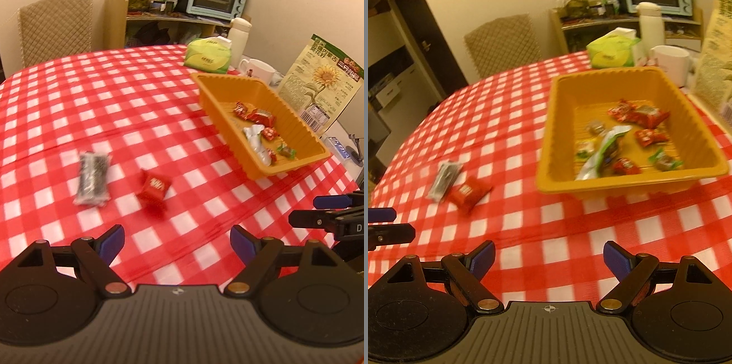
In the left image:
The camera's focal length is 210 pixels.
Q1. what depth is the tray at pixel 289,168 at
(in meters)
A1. 0.288m

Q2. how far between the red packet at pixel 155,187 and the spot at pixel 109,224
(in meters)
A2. 0.076m

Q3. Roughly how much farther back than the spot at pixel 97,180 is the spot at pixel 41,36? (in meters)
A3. 0.459m

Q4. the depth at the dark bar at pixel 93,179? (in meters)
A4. 0.259m

